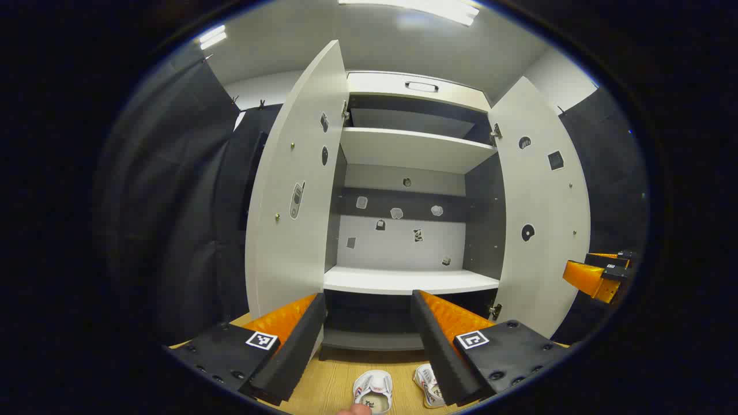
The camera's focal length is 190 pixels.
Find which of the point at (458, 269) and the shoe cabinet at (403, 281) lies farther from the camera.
The point at (458, 269) is further.
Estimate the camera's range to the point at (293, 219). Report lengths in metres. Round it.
Close to 0.24 metres.
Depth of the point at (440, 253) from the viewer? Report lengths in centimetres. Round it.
I'd say 70 centimetres.
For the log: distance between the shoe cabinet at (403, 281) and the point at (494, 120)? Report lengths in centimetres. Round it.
About 64 centimetres, straight-line.
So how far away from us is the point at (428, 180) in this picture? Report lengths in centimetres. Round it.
It's 74 centimetres away.
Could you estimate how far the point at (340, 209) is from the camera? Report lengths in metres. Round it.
Its depth is about 0.70 metres.
